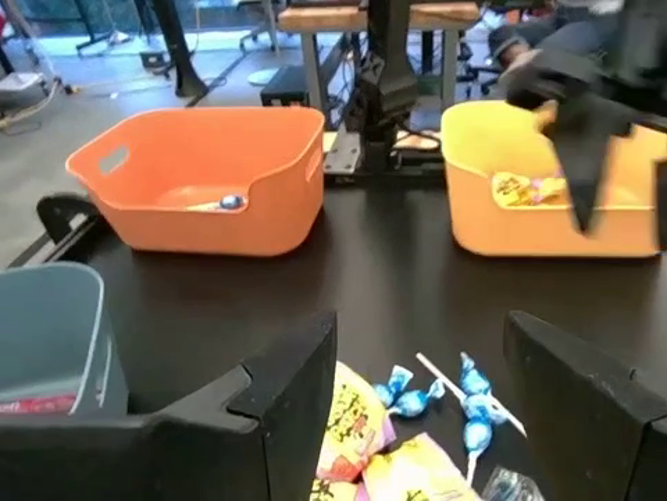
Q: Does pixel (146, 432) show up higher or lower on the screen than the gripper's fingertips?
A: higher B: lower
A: B: lower
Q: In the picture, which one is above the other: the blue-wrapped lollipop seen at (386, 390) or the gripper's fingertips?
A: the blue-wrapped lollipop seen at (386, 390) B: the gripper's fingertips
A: B: the gripper's fingertips
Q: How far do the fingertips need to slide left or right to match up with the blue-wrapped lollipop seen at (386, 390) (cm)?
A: 0.6 centimeters to the left.
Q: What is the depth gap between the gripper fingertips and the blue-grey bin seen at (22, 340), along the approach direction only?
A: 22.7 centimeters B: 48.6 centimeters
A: A: 22.7 centimeters
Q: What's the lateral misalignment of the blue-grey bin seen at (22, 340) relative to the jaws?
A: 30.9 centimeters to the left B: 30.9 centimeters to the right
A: A: 30.9 centimeters to the left
